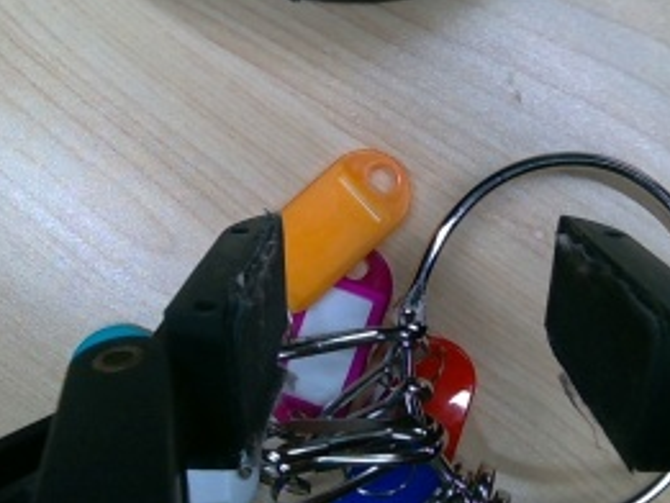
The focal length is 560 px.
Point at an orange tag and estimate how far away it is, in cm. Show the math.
Pixel: (350, 206)
Opposite edges: (303, 189), (363, 256)
Size in pixels = √((363 − 303)² + (256 − 189)²) = 90 px
True size ≈ 2.1 cm
Distance = focal length × true size ÷ size in pixels = 560 × 2.1 ÷ 90 = 13.1 cm
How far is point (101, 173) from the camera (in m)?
0.136
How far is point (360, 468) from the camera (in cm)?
12.1
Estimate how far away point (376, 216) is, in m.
0.133
